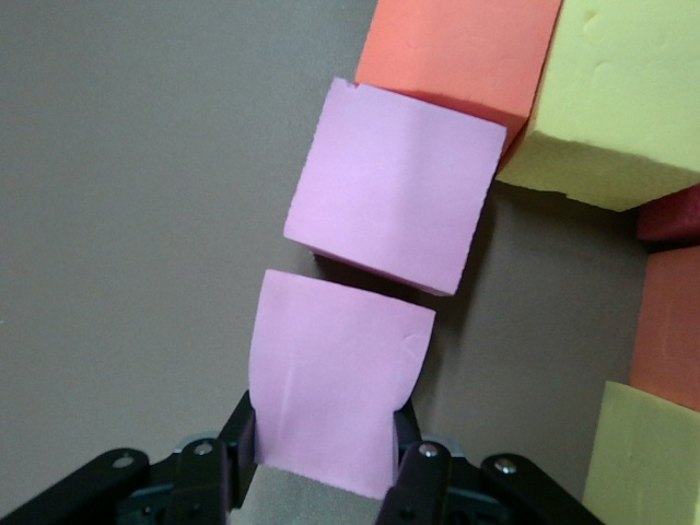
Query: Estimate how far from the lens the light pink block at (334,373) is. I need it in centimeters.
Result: The light pink block at (334,373) lies at roughly 14.1 centimeters from the camera.
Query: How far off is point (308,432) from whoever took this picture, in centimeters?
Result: From the viewpoint of this photo, point (308,432) is 14.0 centimeters away.
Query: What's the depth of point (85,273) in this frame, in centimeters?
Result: The camera sees point (85,273) at a depth of 21.6 centimeters.
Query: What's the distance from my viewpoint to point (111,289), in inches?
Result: The depth of point (111,289) is 8.4 inches.
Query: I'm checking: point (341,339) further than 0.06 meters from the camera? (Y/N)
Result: Y.
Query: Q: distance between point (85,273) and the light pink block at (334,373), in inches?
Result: The light pink block at (334,373) lies at a distance from point (85,273) of about 6.1 inches.
